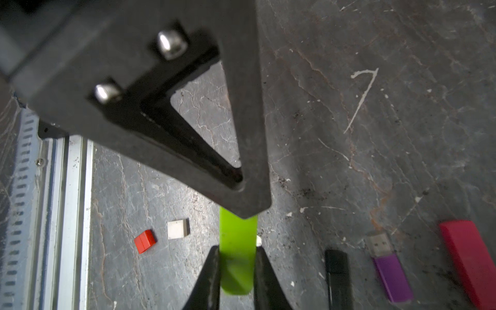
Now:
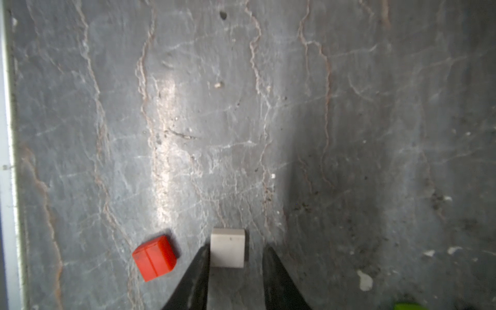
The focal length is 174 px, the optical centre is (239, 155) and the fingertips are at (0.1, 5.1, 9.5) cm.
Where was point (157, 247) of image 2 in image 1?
[145, 236]
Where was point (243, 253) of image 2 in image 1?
[183, 229]
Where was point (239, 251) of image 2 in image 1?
[180, 229]
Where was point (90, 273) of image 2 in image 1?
[116, 258]
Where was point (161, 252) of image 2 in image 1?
[147, 238]
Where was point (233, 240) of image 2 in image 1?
[177, 223]
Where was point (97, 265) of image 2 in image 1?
[120, 253]
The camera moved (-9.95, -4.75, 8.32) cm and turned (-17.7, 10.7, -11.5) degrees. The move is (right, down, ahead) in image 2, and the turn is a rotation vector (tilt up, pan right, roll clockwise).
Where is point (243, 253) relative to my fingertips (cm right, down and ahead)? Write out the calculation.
Match in image 1: (183, 229)
Lens distortion: small
With the camera's turn undone = (183, 229) rotated by (17.7, -10.7, 11.5) degrees = (141, 159)
Shift in x = 141 − 243 = -102 px
Pixels from centre = 141 − 239 = -98 px
Depth = (focal length × move right − pixels from centre × move ahead) / shift = (174 × (-9.95) − (-98) × 8.32) / (-102) = (-1731.3 − (-815.36)) / (-102) = -915.94 / (-102) = 9.0 cm
Right of the camera ≈ 0.2 cm
Down from the camera ≈ 4.7 cm
From the fingertips = (right, down, depth) − fingertips = (0.2, 4.7, 9.0) − (0.1, 5.1, 9.5) = (0.1, -0.4, -0.5) cm
Between the fingers? yes
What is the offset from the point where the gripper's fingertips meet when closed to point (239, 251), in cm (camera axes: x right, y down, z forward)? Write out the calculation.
Match in image 1: (180, 229)
Lens distortion: small
With the camera's turn undone = (180, 229) rotated by (17.7, -10.7, 11.5) degrees = (138, 159)
Shift in x = 138 − 239 = -101 px
Pixels from centre = 138 − 239 = -101 px
Depth = (focal length × move right − pixels from centre × move ahead) / shift = (174 × (-9.95) − (-101) × 8.32) / (-101) = (-1731.3 − (-840.32)) / (-101) = -890.98 / (-101) = 8.8 cm
Right of the camera ≈ 0.0 cm
Down from the camera ≈ 4.5 cm
From the fingertips = (right, down, depth) − fingertips = (0.0, 4.5, 8.8) − (0.1, 5.1, 9.5) = (-0.1, -0.6, -0.7) cm
Between the fingers? yes
